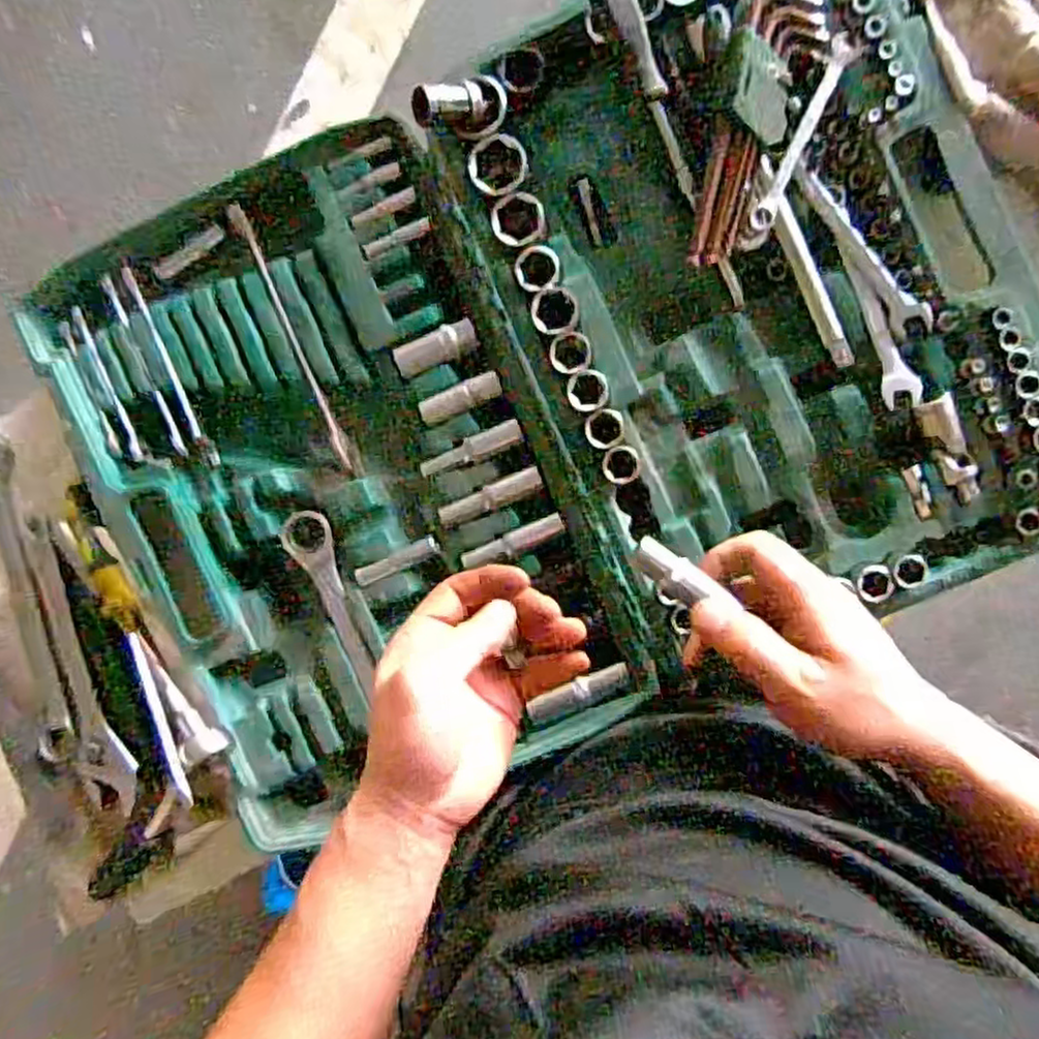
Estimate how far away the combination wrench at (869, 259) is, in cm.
48.5
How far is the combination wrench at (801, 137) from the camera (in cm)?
47.6
